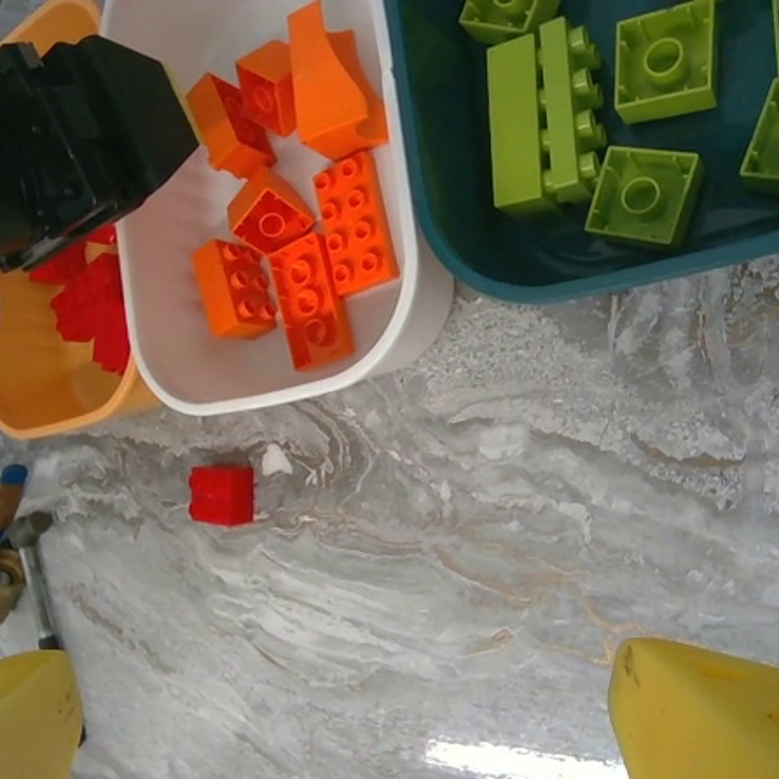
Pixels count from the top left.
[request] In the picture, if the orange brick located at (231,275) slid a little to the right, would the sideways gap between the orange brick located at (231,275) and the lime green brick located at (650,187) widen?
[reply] No
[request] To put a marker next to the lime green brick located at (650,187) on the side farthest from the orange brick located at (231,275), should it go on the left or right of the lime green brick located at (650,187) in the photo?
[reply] Right
